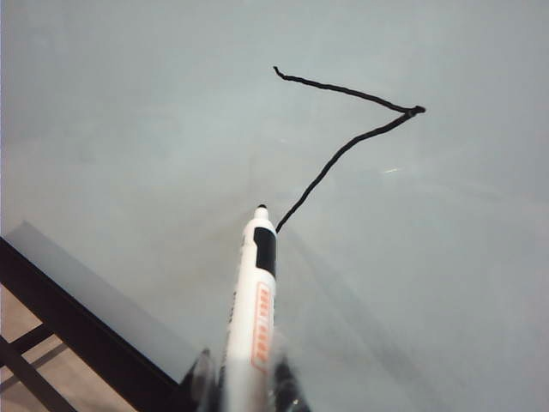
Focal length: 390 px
[request] Depth reading at the point at (21, 122)? Tell me briefly.
[reply] About 334 mm from the camera.
[request] How far off is the point at (333, 22) from whoever took this picture? Tell me briefly.
[reply] Depth: 146 mm.
[request] Distance of the point at (165, 217) from the lens? Tell me briefly.
[reply] Estimated at 261 mm.
[request] I need to know if the point at (30, 26) is closer than 100 mm to the camera. Reply YES or NO.
[reply] NO
